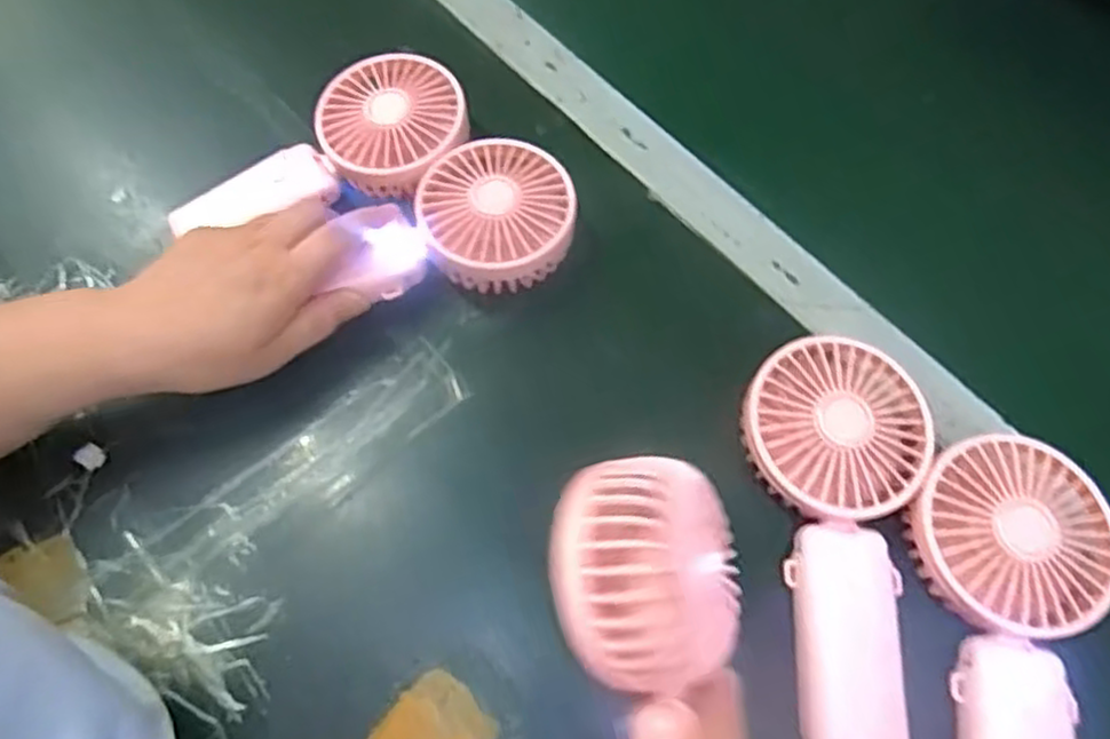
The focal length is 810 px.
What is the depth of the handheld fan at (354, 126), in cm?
48.2
